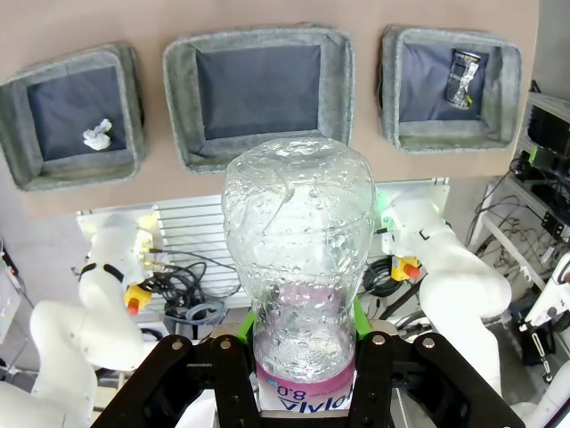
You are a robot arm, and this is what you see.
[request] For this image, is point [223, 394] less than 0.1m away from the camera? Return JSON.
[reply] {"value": true}
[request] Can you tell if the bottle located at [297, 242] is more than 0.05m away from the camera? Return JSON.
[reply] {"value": true}
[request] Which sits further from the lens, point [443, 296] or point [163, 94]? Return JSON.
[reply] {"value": "point [443, 296]"}
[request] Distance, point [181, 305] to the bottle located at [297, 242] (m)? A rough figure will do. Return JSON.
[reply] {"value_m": 0.97}
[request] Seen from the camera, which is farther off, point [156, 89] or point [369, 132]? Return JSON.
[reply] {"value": "point [369, 132]"}
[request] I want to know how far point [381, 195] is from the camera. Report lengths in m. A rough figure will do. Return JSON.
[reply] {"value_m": 0.86}
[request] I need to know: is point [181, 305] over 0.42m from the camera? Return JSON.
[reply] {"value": true}
